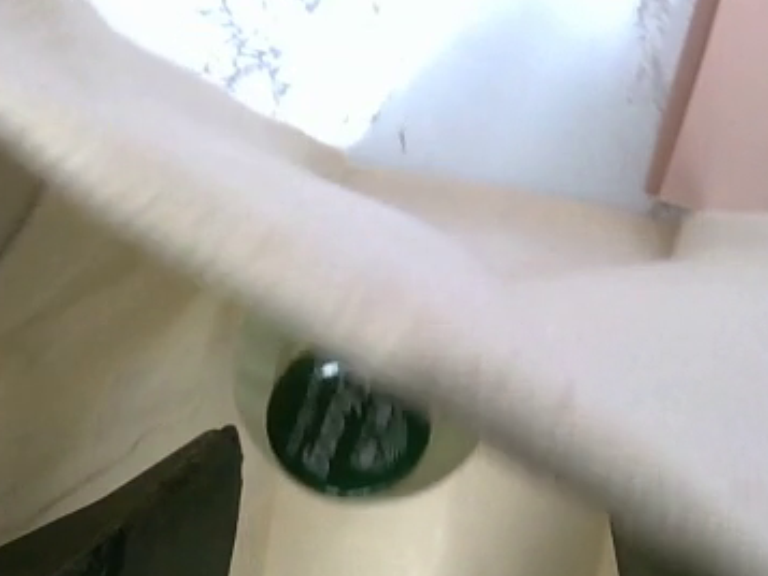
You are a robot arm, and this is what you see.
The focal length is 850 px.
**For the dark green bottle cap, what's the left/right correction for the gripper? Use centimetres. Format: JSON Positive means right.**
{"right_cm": -1.2}

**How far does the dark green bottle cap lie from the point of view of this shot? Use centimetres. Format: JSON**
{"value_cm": 13.5}

